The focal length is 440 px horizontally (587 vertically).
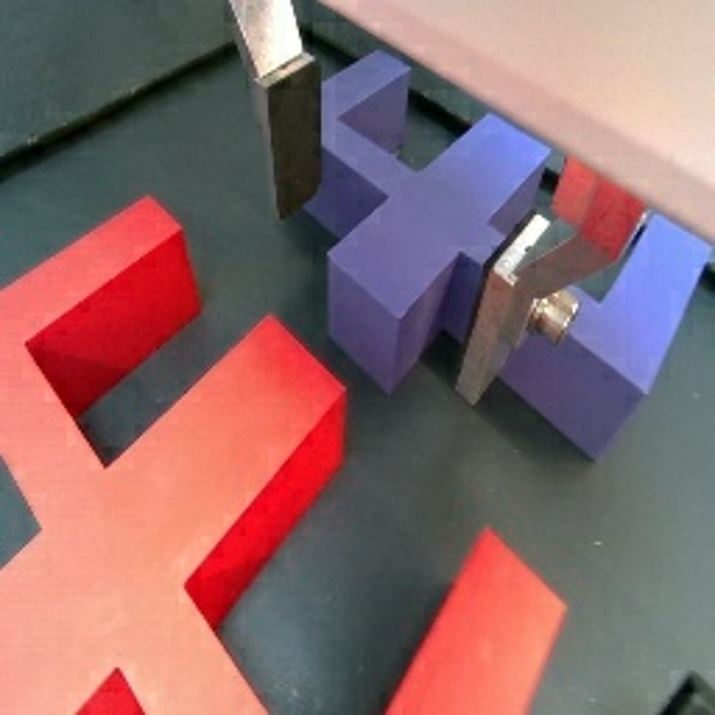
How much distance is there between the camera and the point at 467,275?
148 millimetres

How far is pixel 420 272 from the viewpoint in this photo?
140 millimetres

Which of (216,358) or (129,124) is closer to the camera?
(216,358)

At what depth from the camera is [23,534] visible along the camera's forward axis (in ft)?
0.41

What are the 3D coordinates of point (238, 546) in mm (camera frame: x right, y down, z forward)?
(-26, 33, 105)

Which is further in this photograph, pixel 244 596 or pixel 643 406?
pixel 643 406

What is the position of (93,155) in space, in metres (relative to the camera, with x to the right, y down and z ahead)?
(-0.125, -0.076, 0.213)

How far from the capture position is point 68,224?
188 millimetres

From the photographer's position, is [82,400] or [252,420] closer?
[252,420]

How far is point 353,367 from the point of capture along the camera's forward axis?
0.16 m

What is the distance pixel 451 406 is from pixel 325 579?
0.202 feet

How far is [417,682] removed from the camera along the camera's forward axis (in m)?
0.08

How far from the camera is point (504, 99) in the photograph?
0.07 metres

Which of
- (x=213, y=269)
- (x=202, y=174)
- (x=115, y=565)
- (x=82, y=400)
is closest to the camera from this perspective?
(x=115, y=565)

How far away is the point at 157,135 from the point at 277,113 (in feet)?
0.35

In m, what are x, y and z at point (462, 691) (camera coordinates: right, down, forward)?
(0.022, 0.048, 0.084)

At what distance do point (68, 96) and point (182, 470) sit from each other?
0.18 m

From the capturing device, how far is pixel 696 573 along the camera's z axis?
0.420 feet

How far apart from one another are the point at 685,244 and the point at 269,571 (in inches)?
6.44

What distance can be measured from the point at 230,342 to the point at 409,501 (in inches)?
3.04

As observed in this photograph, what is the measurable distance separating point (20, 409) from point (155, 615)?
0.185ft

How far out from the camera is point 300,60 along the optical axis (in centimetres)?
15.1

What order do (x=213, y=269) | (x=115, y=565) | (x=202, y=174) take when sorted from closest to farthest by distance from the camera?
(x=115, y=565) → (x=213, y=269) → (x=202, y=174)
